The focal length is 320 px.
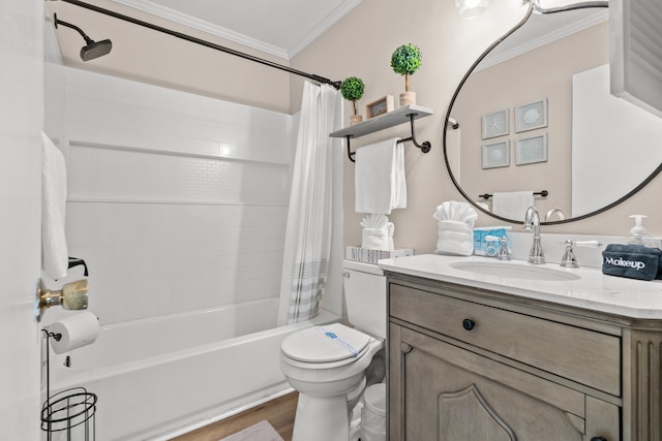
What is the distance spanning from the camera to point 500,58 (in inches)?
54.6

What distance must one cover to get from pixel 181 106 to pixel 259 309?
1.70m

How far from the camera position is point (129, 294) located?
222cm

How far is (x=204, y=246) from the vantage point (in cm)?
252

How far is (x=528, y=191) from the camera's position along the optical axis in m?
1.29

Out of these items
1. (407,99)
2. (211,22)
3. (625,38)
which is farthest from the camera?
(211,22)

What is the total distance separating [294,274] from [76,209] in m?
1.45

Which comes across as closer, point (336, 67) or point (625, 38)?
point (625, 38)

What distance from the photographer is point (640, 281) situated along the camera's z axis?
845mm

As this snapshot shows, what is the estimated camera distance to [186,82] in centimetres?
252

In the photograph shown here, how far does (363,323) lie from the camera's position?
172 cm

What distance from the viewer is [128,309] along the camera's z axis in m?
2.20

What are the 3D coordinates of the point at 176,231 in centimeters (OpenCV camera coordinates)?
(-115, 8, 241)

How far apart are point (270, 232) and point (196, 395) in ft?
4.69

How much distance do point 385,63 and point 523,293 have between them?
5.48 ft

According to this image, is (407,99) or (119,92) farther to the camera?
(119,92)

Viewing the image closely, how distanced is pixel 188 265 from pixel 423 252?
1745mm

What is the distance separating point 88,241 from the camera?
2.09m

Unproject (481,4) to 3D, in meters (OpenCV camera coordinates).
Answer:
(0.66, -0.94, 1.41)

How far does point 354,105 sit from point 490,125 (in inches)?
36.5

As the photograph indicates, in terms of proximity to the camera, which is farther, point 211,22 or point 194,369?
point 211,22

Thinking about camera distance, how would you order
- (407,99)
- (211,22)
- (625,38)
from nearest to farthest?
(625,38)
(407,99)
(211,22)

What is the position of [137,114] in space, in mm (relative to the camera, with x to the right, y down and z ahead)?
(-1344, -738, 2236)
